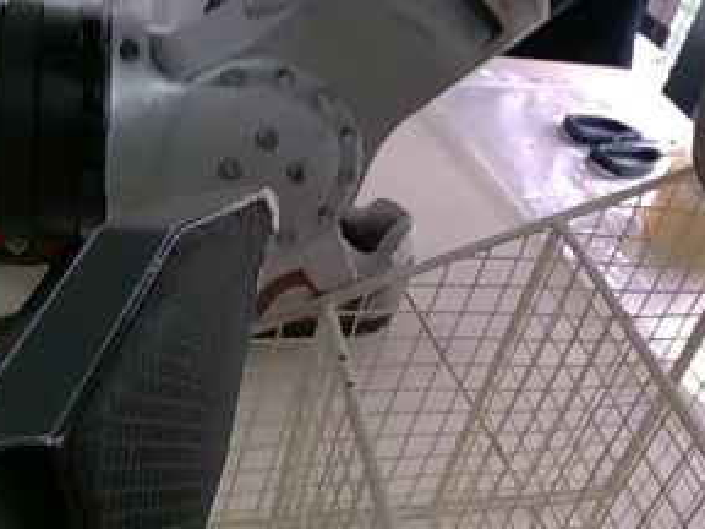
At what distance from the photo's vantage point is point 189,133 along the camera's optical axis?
0.230 m

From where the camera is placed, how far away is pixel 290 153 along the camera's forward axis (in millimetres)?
233

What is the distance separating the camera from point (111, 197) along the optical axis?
0.236 m

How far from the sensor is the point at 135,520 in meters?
0.073

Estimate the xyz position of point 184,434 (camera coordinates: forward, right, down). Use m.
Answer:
(0.082, -0.013, 0.014)

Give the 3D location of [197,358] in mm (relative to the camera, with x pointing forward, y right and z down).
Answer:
(84, -13, 8)

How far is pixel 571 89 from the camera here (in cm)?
84.3

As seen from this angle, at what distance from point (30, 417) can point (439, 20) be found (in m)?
0.176

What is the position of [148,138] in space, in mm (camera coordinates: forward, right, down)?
(230, -46, -30)

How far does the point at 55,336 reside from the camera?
0.070 metres

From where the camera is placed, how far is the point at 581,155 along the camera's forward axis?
74.8 cm

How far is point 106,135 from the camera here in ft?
0.755

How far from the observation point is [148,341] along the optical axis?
2.89 inches
